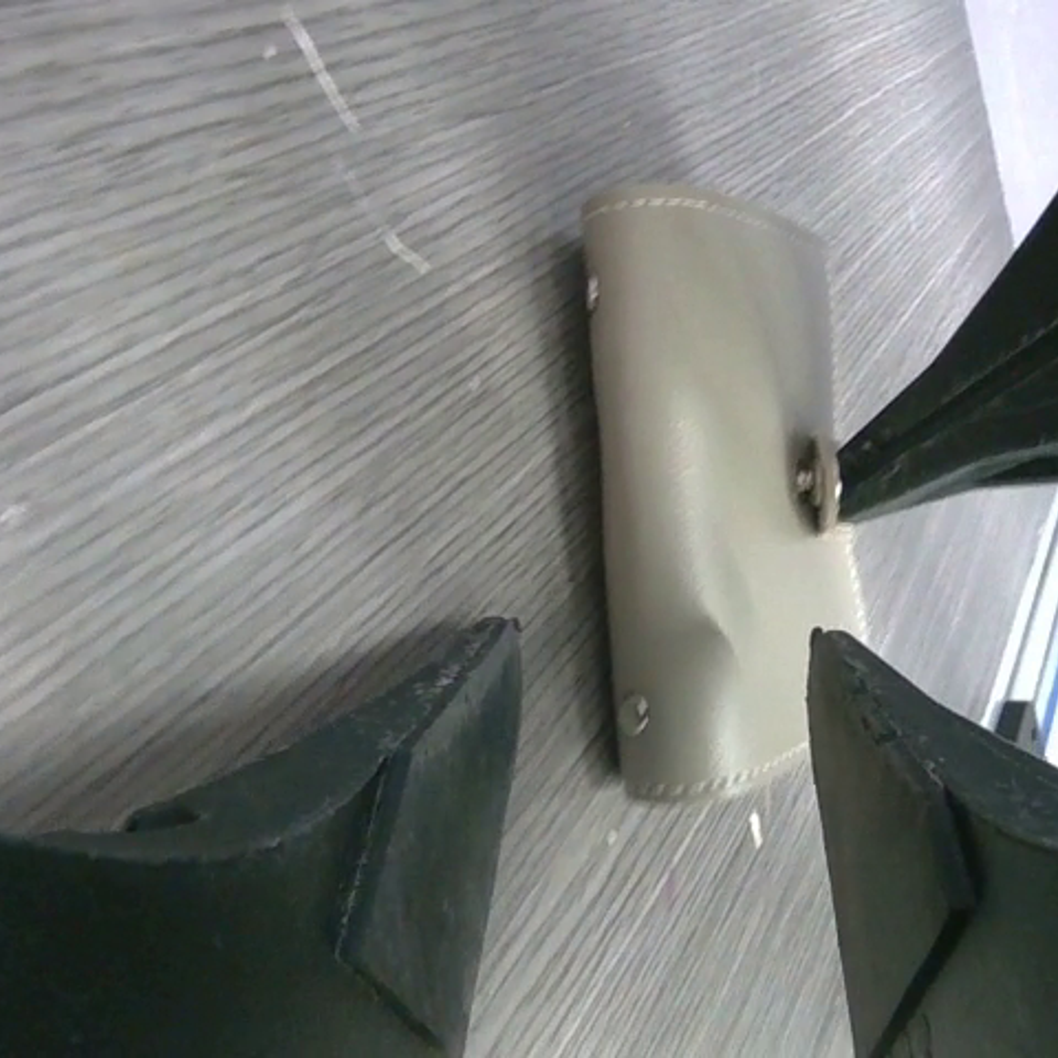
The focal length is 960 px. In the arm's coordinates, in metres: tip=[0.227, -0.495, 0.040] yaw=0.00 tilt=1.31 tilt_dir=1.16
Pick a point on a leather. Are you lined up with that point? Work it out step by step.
Leather: at (730, 578)
Spot straight below the gripper: (544, 656)
Error right in the image ≈ 0.020 m
Error up in the image ≈ 0.014 m
Image right, in the arm's axes = (cos(yaw), sin(yaw)) = (cos(0.00), sin(0.00)) = (1.000, 0.000)
Image up, in the arm's axes = (-sin(yaw), cos(yaw)) = (0.000, 1.000)
Move = error right * image right + error up * image up = 0.020 * (1.000, 0.000) + 0.014 * (0.000, 1.000) = (0.020, 0.014) m
Goal = tip + move = (0.227, -0.495) + (0.020, 0.014) = (0.247, -0.481) m
Distance to move = sqrt(0.020^2 + 0.014^2) = 0.024 m
Lined up (within 0.02 m)? 0.024 >= 0.02, so no
